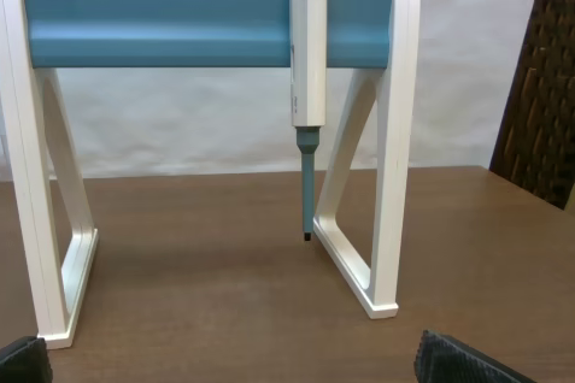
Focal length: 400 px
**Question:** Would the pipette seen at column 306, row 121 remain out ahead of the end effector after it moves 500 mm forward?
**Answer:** No.

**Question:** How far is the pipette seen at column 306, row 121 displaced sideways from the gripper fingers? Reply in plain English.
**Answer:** 46 mm right or so.

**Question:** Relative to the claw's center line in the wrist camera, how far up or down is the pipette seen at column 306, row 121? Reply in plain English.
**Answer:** 6 mm up relative to the gripper axis.

